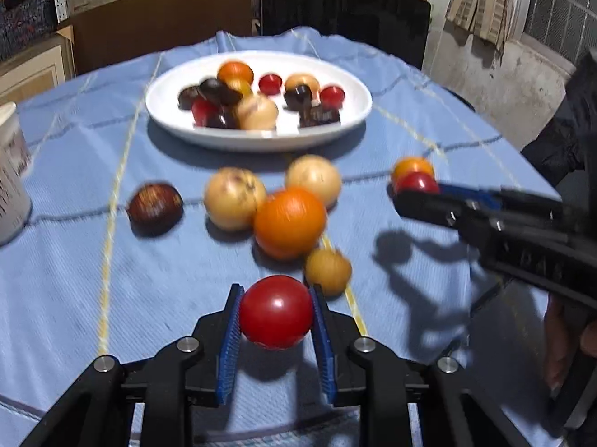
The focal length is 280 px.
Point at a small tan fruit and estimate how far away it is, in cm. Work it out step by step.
Position in the image: (328, 271)
Edges: (308, 257), (347, 284)
Size in pixels = sqrt((347 - 308)^2 + (284 - 257)^2) = 47 px
Actual size: about 2.8 cm
Distance from the camera = focal length * actual size / size in pixels = 280 * 2.8 / 47 = 16.7 cm
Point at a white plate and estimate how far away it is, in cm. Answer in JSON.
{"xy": [350, 123], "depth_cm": 23.0}
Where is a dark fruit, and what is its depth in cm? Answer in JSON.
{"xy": [155, 209], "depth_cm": 17.8}
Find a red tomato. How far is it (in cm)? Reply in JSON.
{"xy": [276, 311], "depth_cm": 10.0}
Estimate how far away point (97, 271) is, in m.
0.166
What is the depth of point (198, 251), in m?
0.182
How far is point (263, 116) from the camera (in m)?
0.241
